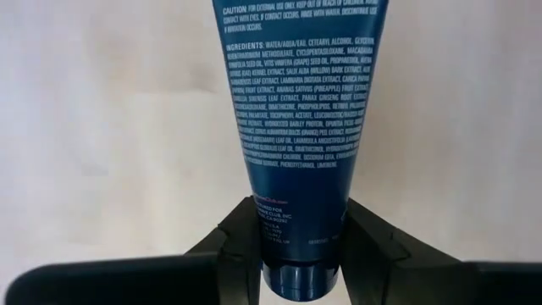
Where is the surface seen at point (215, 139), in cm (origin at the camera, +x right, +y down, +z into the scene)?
(-2.9, -0.8, 13.9)

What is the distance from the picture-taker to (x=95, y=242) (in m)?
0.17

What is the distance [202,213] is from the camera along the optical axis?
152mm

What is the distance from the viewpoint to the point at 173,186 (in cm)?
15.2

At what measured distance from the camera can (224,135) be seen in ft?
0.45

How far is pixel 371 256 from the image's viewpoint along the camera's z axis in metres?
0.07

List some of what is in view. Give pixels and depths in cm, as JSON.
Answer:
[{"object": "dark navy tube", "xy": [295, 110], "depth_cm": 6.4}]

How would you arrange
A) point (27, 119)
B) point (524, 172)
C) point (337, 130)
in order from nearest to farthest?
point (337, 130) < point (524, 172) < point (27, 119)

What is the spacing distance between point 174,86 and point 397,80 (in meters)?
0.10

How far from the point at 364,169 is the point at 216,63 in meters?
0.09

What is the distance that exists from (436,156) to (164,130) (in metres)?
0.13

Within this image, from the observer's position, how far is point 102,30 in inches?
5.39

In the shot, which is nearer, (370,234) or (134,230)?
(370,234)

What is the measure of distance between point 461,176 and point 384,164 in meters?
0.03

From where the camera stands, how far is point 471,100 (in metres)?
0.11

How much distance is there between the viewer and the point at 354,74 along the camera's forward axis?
0.200 feet

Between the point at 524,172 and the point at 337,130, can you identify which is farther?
the point at 524,172

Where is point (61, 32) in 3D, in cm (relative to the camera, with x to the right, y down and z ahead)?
(-11.1, -6.4, 14.2)
